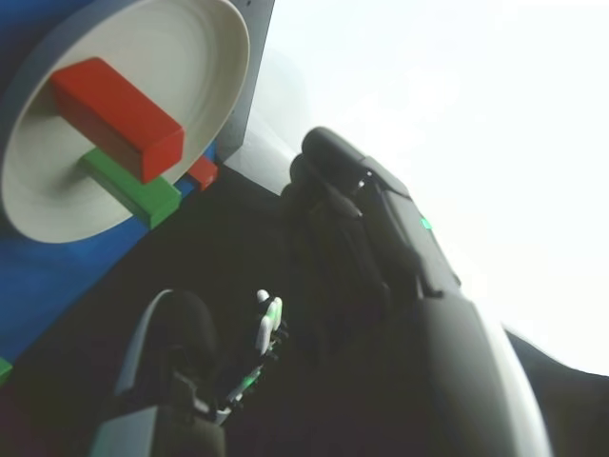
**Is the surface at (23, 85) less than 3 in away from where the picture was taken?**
No

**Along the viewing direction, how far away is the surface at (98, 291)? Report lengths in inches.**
About 14.4 in

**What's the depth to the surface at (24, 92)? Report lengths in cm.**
About 12.1 cm

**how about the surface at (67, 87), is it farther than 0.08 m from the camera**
Yes

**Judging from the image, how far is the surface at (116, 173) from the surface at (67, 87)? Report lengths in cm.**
About 7.6 cm

